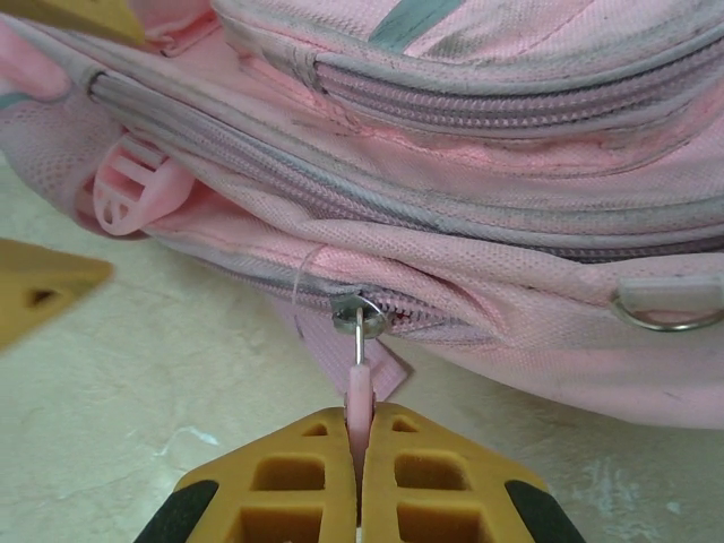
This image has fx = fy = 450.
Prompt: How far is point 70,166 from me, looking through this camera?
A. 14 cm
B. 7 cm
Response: A. 14 cm

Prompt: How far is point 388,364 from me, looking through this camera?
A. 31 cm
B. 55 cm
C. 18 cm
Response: C. 18 cm

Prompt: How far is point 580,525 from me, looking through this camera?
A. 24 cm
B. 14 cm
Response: B. 14 cm

